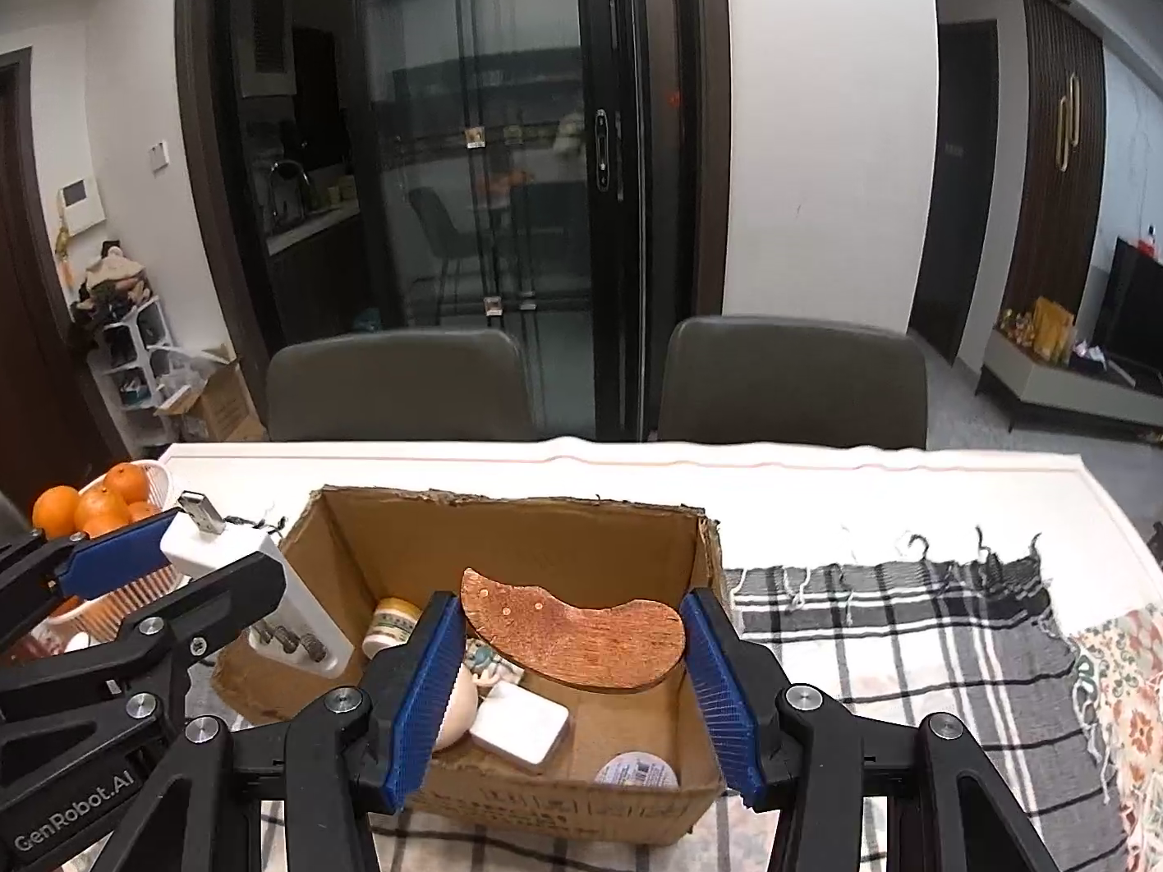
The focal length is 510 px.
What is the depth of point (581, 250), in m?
1.328
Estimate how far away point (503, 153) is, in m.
1.158
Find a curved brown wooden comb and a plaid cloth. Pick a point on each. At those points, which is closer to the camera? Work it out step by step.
Curved brown wooden comb: pixel (620, 649), depth ≈ 10.9 cm
Plaid cloth: pixel (907, 642), depth ≈ 33.4 cm
Comparison: 10.9 < 33.4
Answer: curved brown wooden comb
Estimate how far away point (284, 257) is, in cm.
157.9
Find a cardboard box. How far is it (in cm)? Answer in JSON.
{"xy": [360, 545], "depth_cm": 31.3}
